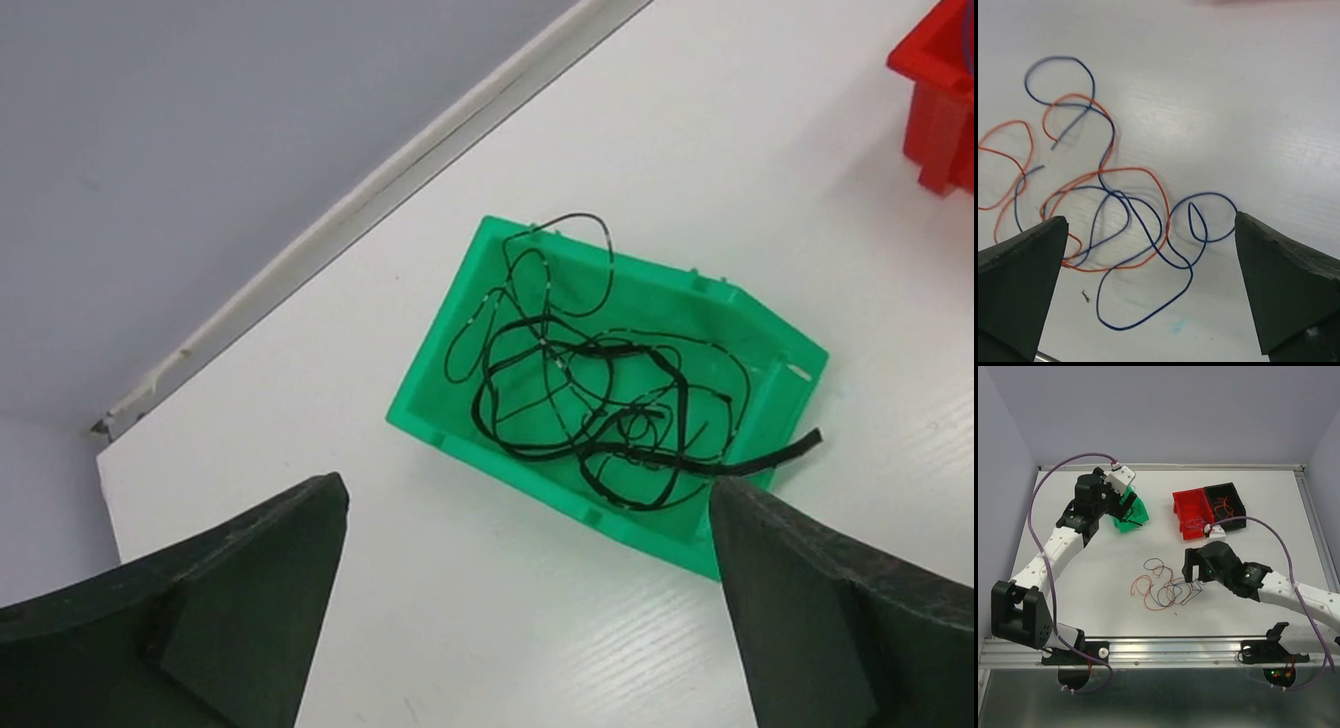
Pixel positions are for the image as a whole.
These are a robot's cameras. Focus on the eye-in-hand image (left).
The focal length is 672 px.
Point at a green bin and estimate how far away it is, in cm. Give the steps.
Position in the image: (761, 364)
Endpoints: (443, 300), (761, 456)
Apparent size = √((761 − 443)² + (456 − 300)²) = 354 px
True size ≈ 17.3 cm
Depth = focal length × true size / apparent size = 672 × 17.3 / 354 = 32.8 cm
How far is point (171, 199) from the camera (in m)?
0.438
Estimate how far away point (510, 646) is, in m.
0.370
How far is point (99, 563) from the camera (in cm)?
51.9
